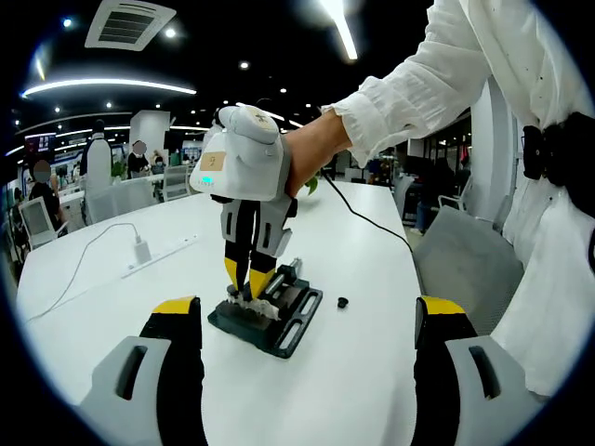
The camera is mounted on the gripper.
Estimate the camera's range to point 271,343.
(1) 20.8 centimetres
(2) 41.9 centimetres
1

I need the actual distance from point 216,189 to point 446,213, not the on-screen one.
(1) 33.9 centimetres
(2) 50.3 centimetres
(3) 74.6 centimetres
2

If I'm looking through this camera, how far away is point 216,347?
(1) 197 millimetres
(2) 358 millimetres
1

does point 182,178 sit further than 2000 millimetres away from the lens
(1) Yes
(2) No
1

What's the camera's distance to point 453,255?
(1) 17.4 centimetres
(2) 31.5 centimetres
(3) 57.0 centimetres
2

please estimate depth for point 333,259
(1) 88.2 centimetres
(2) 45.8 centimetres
2

